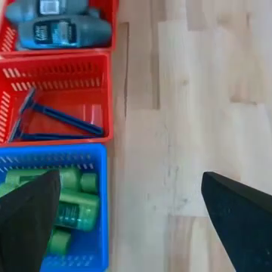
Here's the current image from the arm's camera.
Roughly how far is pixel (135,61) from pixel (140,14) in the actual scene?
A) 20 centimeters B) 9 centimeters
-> B
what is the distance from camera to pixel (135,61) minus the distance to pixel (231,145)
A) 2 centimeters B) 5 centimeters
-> B
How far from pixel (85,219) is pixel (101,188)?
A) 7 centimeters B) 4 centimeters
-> B
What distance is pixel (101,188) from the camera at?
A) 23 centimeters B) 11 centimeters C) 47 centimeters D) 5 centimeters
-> A
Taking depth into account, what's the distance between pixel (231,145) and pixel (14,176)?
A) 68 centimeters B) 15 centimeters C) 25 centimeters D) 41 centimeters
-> C
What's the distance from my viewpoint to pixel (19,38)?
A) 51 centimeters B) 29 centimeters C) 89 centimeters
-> B
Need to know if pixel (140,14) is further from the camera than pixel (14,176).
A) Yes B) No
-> A
